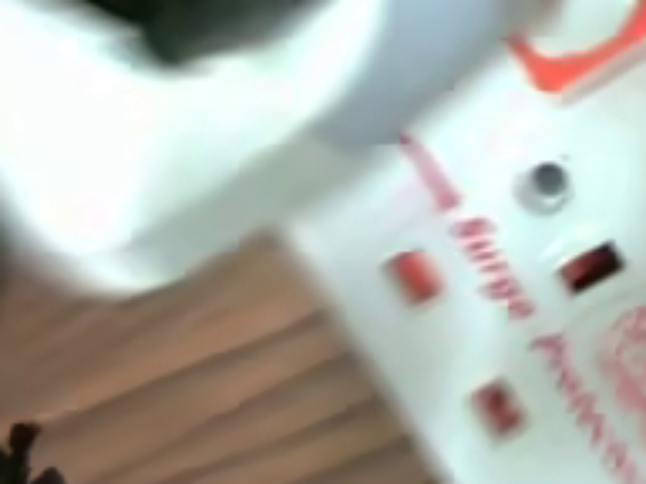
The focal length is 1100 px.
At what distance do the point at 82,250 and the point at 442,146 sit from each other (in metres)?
0.05

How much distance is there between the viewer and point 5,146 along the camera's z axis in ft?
0.44

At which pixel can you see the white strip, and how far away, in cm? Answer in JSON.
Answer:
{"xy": [630, 337], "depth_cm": 14.8}

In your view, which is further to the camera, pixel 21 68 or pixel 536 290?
pixel 536 290

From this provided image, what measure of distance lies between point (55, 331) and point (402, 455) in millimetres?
63

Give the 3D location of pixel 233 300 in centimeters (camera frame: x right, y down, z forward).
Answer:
(-1.4, 0.9, 19.3)

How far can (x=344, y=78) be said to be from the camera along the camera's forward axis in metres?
0.11

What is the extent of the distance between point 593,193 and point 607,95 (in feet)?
0.04

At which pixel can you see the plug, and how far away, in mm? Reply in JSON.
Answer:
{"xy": [176, 5], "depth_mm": 94}

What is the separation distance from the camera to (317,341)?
7.50 inches

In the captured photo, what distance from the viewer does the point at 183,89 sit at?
0.12m

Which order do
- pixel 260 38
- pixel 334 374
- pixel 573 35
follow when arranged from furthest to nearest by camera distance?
pixel 334 374 > pixel 573 35 > pixel 260 38

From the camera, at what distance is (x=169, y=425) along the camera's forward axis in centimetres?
20.3

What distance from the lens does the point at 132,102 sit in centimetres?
12.4

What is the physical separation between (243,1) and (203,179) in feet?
0.10

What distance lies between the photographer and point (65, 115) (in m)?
0.13

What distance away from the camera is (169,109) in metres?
0.12

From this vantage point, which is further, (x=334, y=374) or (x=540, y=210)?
(x=334, y=374)

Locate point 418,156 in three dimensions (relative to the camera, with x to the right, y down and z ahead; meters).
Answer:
(0.013, -0.012, 0.149)
